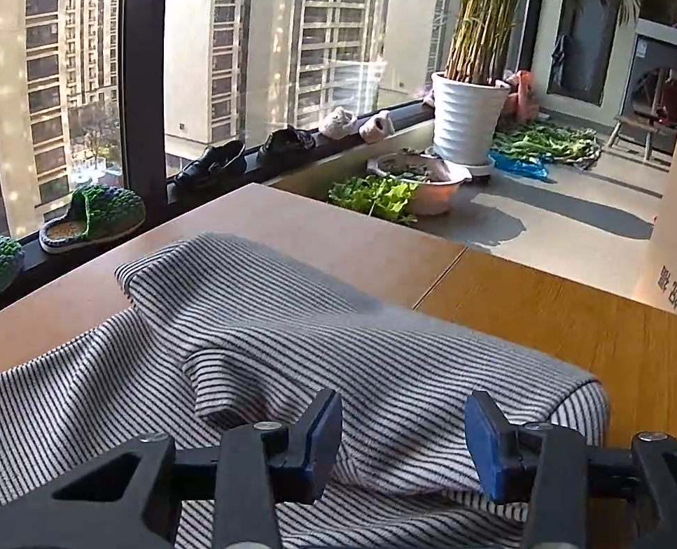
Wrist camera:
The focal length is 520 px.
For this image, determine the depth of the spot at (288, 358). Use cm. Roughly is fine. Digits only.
26
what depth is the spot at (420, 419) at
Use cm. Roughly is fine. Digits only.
23
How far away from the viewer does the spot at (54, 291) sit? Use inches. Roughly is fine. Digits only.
15
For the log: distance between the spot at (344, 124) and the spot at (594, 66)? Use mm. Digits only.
2718
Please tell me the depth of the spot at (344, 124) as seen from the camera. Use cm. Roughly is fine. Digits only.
177
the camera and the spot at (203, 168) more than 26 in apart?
Yes
